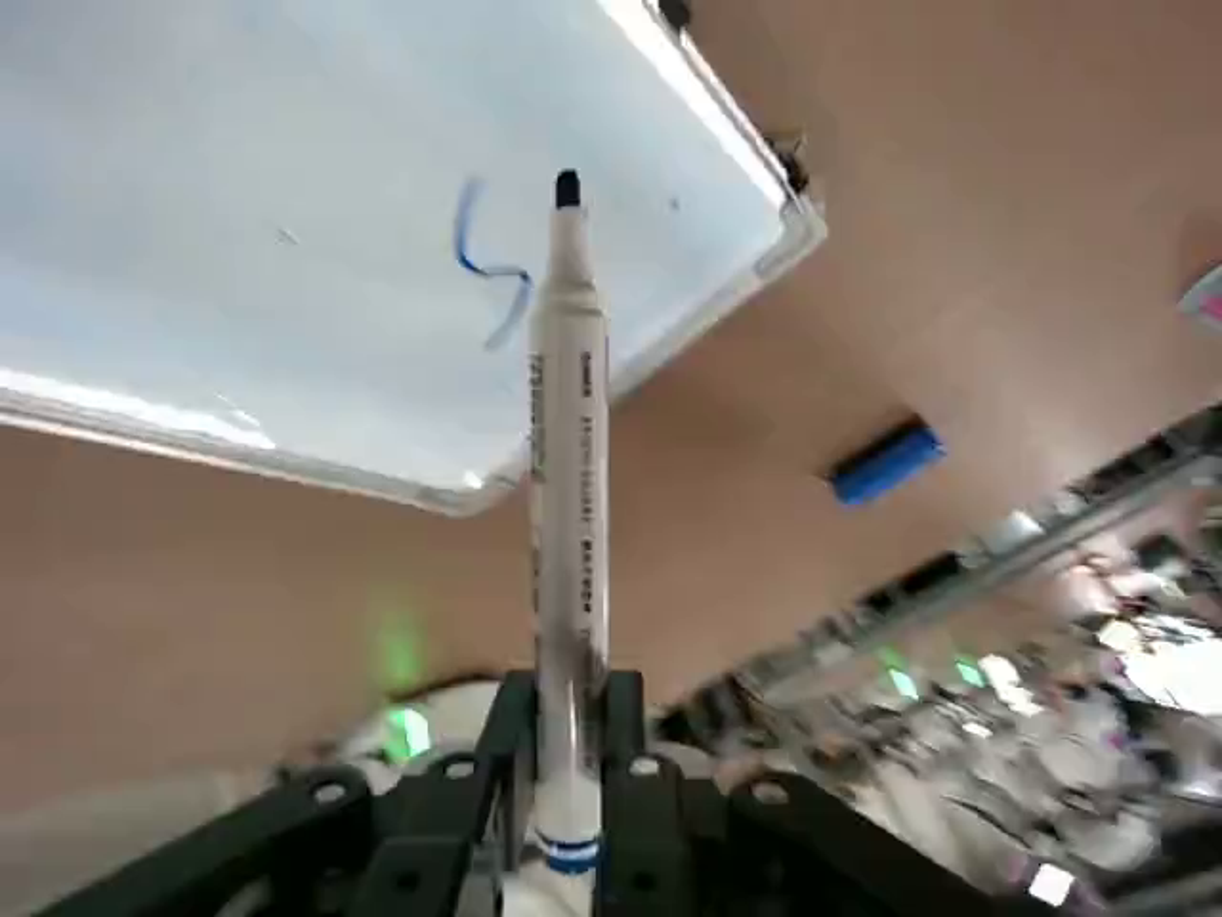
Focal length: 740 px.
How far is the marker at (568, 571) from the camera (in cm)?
13.9
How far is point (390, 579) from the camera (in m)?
0.565
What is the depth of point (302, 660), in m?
0.617
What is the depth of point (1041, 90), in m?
0.405
